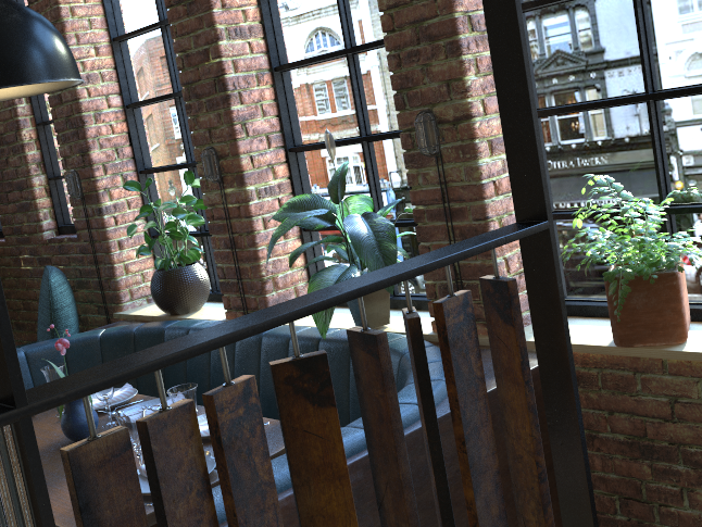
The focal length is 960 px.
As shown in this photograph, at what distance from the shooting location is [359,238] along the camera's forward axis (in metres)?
3.20

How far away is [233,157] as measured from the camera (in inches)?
154

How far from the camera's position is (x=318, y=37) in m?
3.79

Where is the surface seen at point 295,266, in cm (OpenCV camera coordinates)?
(-24, 1, 406)

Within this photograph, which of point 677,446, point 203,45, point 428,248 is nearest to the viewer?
point 677,446

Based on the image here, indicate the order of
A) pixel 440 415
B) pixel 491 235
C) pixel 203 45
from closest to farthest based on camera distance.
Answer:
pixel 491 235 → pixel 440 415 → pixel 203 45

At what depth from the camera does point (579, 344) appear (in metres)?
2.85

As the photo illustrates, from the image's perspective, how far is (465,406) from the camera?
1141mm

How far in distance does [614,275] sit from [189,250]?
98.7 inches

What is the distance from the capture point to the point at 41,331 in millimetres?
4756

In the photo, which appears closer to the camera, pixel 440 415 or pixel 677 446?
pixel 440 415

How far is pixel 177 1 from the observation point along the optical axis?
3.92 metres

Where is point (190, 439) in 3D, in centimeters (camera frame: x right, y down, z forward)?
(-15, 16, 88)

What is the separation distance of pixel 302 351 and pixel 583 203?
45.7 inches

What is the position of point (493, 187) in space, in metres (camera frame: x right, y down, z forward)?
(0.45, -0.24, 3.06)

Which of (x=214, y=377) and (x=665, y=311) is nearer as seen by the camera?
(x=665, y=311)

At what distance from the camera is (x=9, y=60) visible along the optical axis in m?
2.84

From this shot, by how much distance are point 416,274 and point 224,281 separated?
3146 millimetres

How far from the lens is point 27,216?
17.7 feet

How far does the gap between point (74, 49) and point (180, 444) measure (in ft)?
13.7

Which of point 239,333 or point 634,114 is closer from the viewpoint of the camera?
point 239,333

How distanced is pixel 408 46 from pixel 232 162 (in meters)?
1.10

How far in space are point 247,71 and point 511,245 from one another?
143cm
